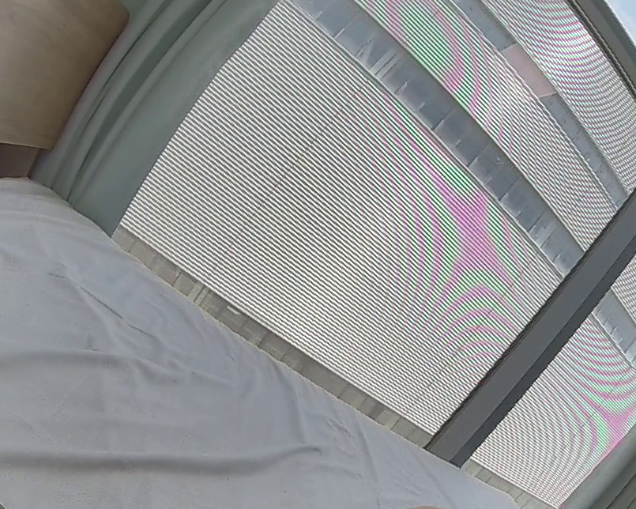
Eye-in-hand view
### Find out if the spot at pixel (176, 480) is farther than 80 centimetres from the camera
No.

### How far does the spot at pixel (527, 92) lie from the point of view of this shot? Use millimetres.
1293

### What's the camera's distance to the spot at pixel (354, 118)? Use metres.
1.247

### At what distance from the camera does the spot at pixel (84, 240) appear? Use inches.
37.3

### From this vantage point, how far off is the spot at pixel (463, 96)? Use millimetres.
1274

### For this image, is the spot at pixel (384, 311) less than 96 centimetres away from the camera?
No.

